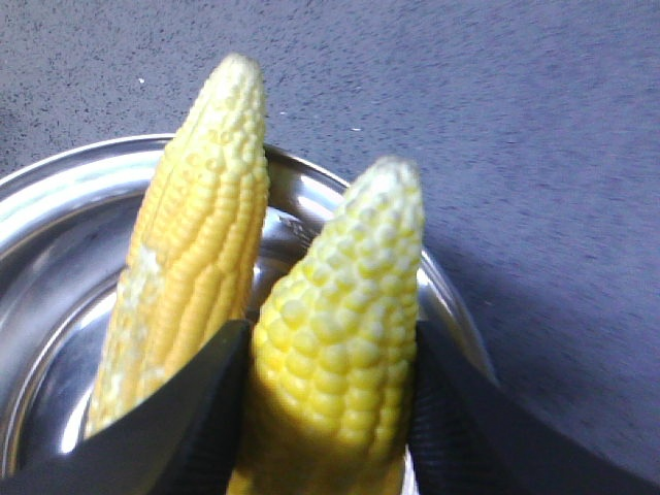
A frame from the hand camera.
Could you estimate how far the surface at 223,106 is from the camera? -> 15.9 cm.
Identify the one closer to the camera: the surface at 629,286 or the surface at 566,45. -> The surface at 629,286.
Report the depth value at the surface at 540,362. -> 29.8 cm.
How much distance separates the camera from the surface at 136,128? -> 36.6 cm.
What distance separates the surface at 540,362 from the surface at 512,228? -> 8.2 cm.
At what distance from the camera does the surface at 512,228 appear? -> 32.5 cm.
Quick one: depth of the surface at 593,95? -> 35.4 cm.
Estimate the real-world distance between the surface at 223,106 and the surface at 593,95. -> 29.4 cm.
